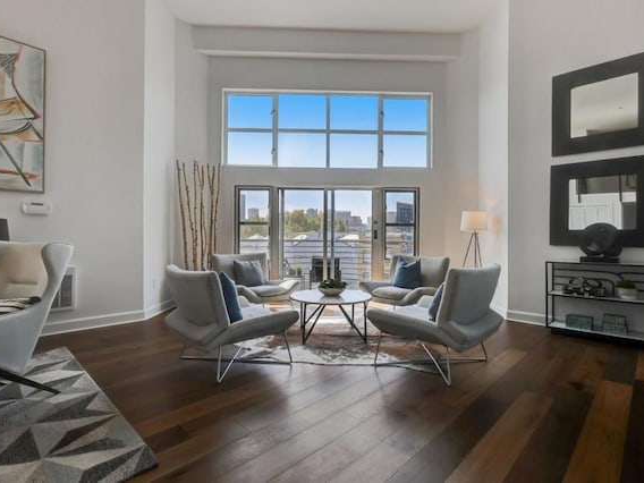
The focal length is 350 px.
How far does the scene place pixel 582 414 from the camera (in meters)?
2.06

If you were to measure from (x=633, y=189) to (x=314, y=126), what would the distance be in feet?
14.6

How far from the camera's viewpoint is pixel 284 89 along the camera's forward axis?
5.84 m

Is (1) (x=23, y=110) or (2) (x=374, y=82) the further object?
(2) (x=374, y=82)

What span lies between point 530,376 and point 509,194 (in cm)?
265

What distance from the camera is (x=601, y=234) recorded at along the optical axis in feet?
11.9

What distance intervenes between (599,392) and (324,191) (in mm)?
4528

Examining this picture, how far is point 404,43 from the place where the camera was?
5562mm

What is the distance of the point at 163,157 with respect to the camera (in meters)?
4.93

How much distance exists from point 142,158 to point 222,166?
1.65 metres

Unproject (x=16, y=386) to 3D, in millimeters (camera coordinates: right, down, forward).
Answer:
(-2156, 1021, 2514)

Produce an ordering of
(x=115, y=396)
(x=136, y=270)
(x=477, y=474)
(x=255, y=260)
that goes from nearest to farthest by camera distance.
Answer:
1. (x=477, y=474)
2. (x=115, y=396)
3. (x=136, y=270)
4. (x=255, y=260)

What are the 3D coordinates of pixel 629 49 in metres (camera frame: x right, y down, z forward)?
(3.32, -2.07, 3.61)

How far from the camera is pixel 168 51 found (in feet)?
16.5

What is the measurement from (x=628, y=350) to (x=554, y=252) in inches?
50.8

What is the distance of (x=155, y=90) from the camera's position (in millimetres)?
4671

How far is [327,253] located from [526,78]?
3818 mm

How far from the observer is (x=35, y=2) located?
3.62 meters

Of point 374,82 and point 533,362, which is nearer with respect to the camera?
point 533,362

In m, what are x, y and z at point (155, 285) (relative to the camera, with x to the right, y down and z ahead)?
(-2.22, 0.58, 4.70)

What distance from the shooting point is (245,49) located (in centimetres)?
559

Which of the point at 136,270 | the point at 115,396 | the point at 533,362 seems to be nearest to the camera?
the point at 115,396
